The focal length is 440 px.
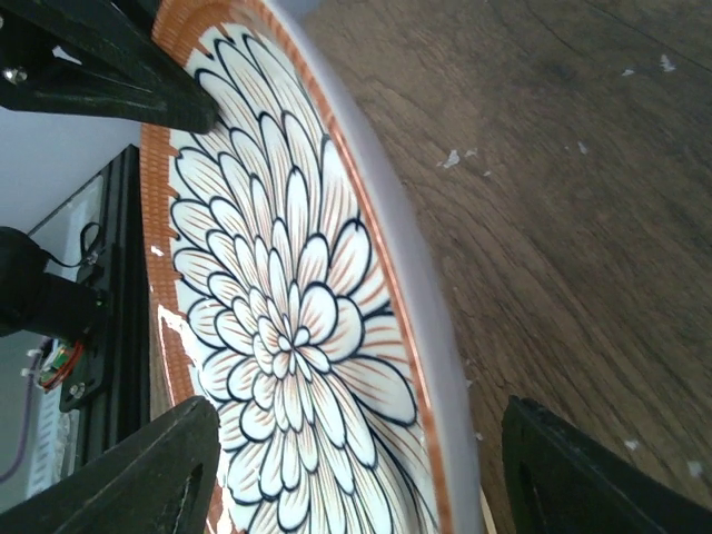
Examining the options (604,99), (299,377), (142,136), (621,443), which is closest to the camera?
(299,377)

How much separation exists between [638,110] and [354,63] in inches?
10.68

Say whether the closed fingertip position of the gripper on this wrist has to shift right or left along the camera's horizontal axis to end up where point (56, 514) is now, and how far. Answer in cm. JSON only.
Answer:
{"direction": "left", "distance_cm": 3.7}

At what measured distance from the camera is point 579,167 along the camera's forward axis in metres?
0.267

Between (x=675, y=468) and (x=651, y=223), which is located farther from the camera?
(x=651, y=223)

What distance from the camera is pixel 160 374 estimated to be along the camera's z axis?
389 mm

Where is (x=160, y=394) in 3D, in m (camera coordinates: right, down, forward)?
(-0.169, 0.112, 0.378)

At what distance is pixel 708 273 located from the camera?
20.9 centimetres

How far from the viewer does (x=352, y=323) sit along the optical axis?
0.108 m

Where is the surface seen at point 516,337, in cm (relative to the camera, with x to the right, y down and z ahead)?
(9.2, 4.0, 24.3)

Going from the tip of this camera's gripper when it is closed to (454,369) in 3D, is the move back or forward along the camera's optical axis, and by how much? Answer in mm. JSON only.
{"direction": "back", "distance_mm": 34}

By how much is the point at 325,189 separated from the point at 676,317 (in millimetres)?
197

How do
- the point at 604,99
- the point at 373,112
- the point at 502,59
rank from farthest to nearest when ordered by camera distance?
the point at 373,112, the point at 502,59, the point at 604,99

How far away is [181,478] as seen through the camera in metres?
0.077

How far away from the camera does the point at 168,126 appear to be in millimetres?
148

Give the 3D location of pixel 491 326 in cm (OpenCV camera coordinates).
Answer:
(8.0, 3.5, 25.3)

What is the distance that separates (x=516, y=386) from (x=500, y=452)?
0.035 m

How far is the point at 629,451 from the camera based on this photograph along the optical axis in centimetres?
19.6

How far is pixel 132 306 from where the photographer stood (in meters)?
0.469

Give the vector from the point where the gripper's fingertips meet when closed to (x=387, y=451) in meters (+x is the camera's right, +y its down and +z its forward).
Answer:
(0.007, 0.010, 0.009)

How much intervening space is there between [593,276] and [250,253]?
0.606ft

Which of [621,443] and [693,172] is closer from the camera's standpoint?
[621,443]

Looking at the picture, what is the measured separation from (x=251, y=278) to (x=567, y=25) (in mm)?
309

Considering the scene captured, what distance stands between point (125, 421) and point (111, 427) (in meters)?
0.014

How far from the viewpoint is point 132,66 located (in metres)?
0.129

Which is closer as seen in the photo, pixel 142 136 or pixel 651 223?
pixel 142 136

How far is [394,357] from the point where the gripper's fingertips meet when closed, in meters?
0.016
